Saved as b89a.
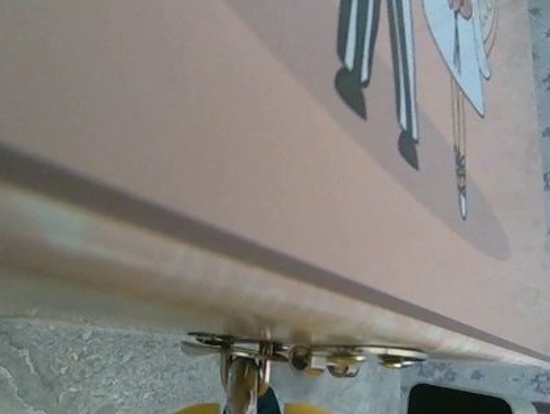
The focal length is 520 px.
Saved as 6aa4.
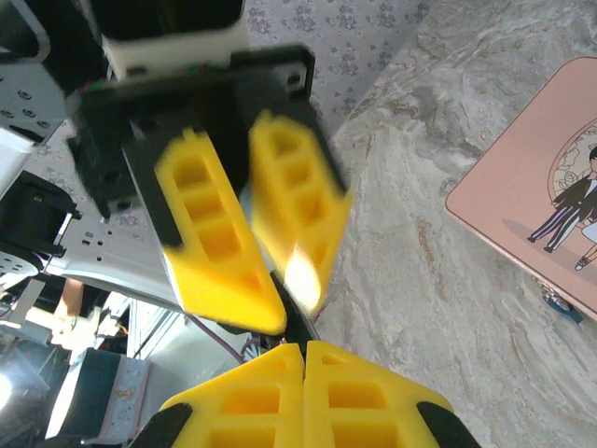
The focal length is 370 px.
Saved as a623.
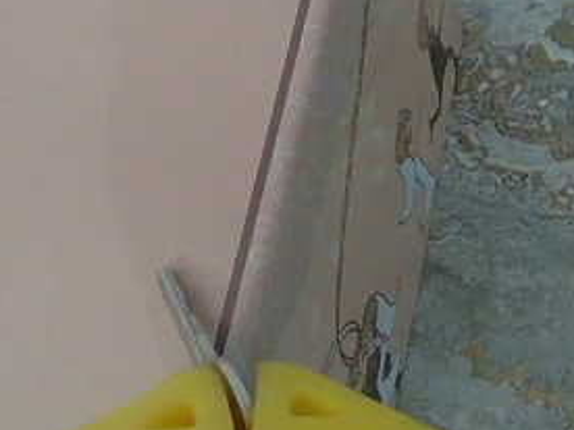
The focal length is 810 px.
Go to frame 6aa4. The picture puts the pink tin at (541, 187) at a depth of thirty centimetres.
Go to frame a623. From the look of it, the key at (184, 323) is ten centimetres from the camera.
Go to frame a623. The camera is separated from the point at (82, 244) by twelve centimetres.
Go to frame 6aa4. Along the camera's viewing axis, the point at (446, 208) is thirty-five centimetres out.
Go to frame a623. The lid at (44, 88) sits thirteen centimetres from the camera.
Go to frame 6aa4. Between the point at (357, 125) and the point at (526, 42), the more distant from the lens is the point at (357, 125).
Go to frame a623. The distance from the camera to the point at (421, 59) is sixteen centimetres.
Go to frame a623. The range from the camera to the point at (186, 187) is eleven centimetres.
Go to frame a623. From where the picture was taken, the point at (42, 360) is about eleven centimetres away.
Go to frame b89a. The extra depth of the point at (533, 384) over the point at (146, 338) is forty-one centimetres.
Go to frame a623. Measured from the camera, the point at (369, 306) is fifteen centimetres away.
